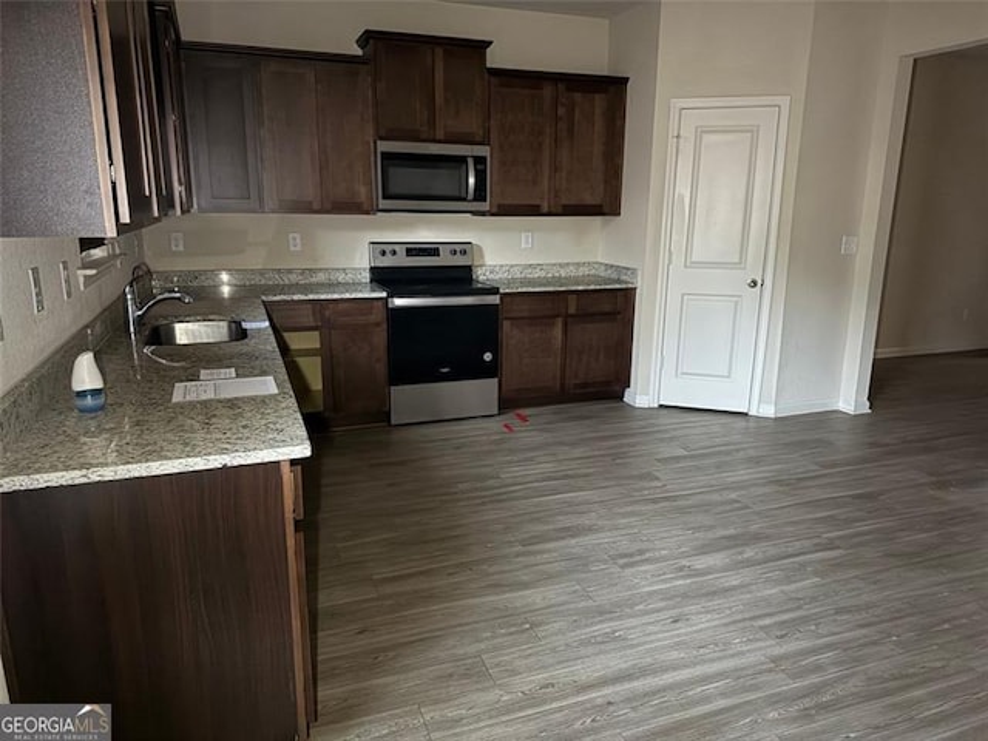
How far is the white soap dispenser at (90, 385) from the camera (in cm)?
172.9
